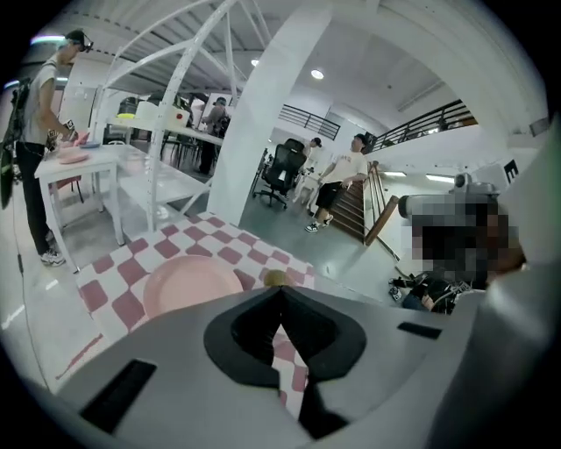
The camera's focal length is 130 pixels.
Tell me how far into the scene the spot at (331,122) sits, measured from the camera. 4694 millimetres
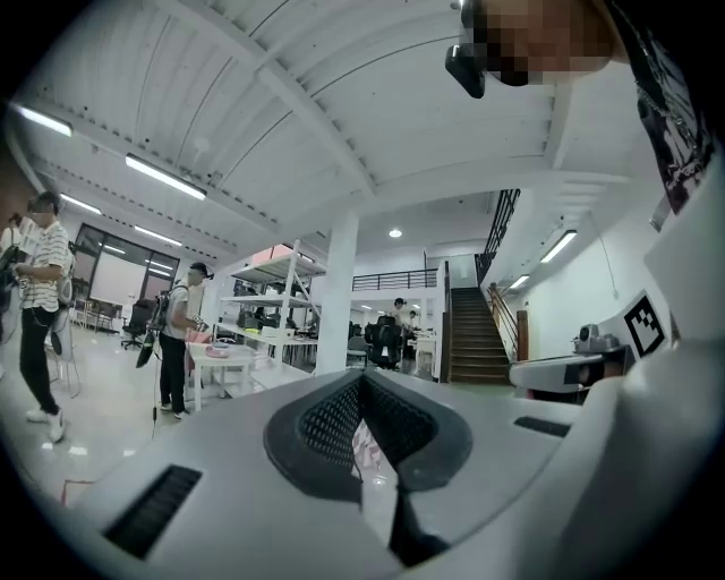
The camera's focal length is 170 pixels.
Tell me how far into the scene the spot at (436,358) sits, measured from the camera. 2850 millimetres
